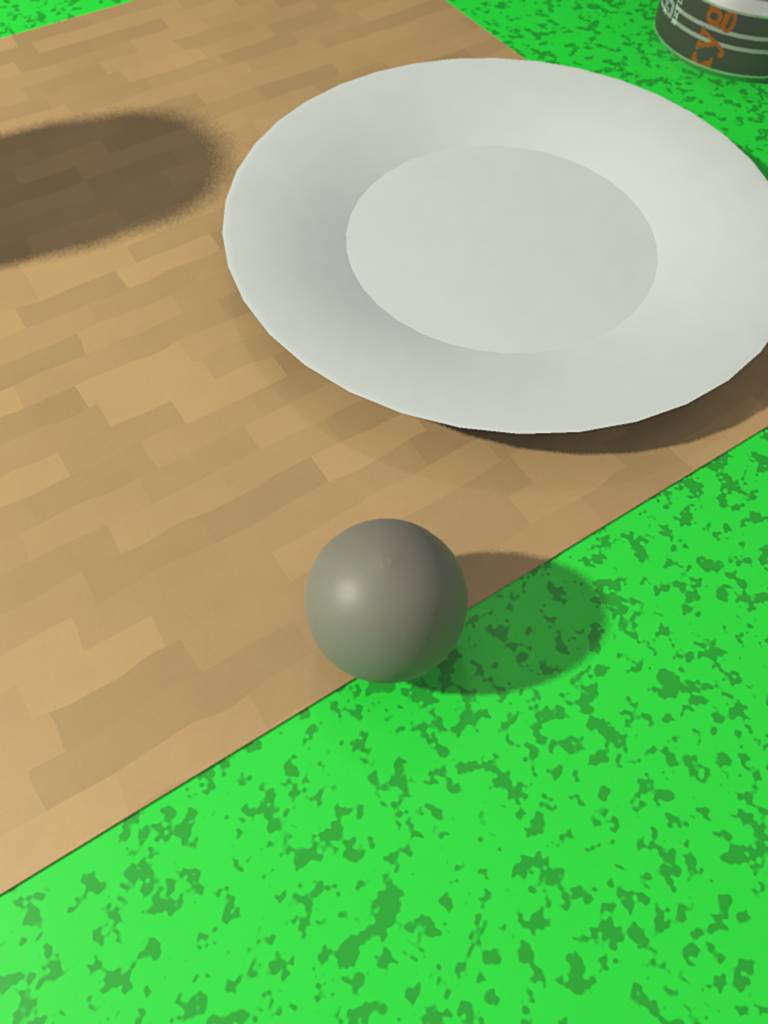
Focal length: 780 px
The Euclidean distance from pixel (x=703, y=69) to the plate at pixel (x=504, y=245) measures 0.17 m.
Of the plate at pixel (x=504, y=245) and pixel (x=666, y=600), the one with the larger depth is the plate at pixel (x=504, y=245).
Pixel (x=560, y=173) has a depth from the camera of 0.33 m.
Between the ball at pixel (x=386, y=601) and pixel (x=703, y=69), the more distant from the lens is pixel (x=703, y=69).
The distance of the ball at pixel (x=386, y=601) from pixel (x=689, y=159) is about 0.25 m.
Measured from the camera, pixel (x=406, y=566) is 0.19 m away.
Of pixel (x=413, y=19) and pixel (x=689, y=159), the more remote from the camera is pixel (x=413, y=19).
